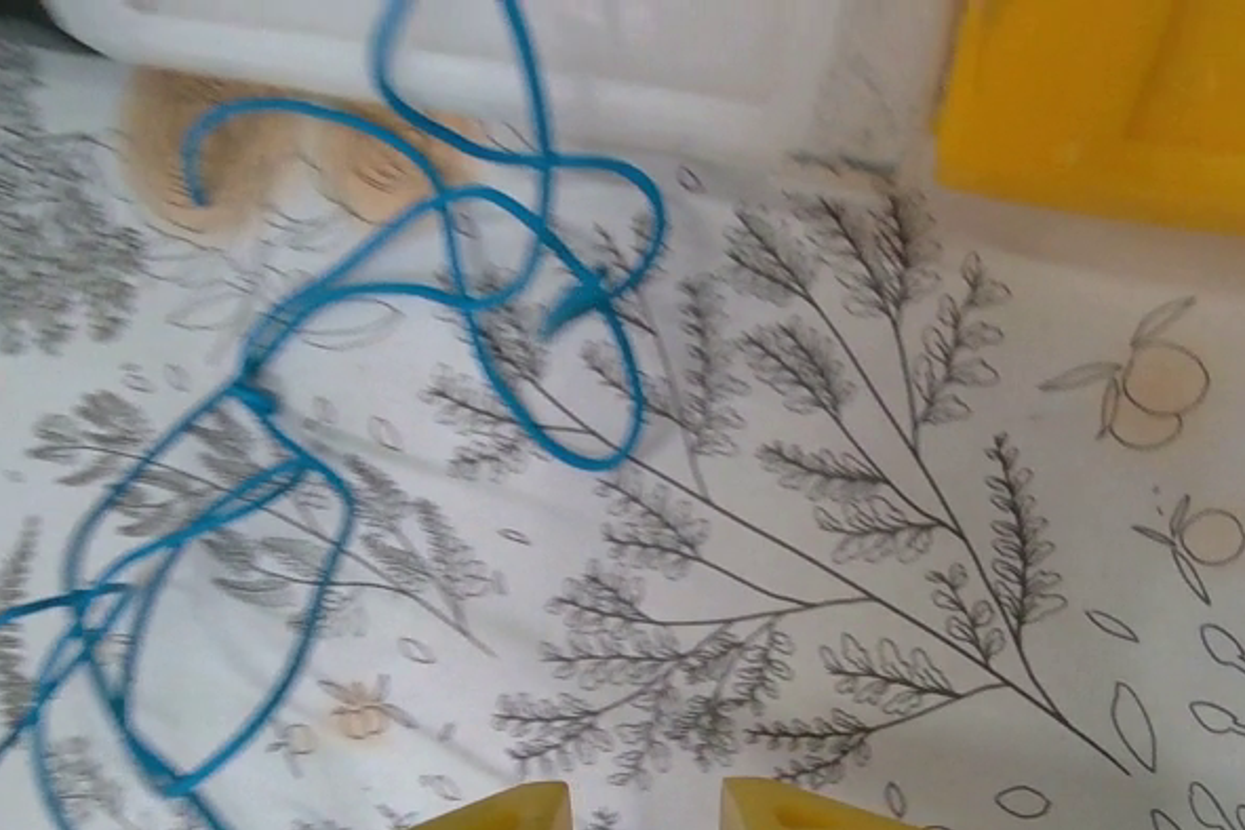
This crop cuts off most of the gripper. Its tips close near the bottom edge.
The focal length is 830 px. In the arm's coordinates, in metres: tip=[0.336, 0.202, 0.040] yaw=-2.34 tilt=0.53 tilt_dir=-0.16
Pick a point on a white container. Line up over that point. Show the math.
White container: at (729, 83)
Where the gripper would land: (710, 740)
Offset right in the picture ≈ 0.013 m
Offset up in the picture ≈ 0.078 m
Picture right, in the arm's axes = (cos(yaw), sin(yaw)) = (cos(-2.34), sin(-2.34)) = (-0.696, -0.718)
Picture up, in the arm's axes = (-sin(yaw), cos(yaw)) = (0.718, -0.696)
Move = offset right × picture right + offset up × picture up = 0.013 × (-0.696, -0.718) + 0.078 × (0.718, -0.696) = (0.047, -0.064) m
New position = tip + move = (0.336, 0.202) + (0.047, -0.064) = (0.383, 0.138) m
Distance to move = √(0.047² + (-0.064)²) = 0.079 m
Lined up to begin with (within 0.02 m)? 0.079 ≥ 0.02, so no
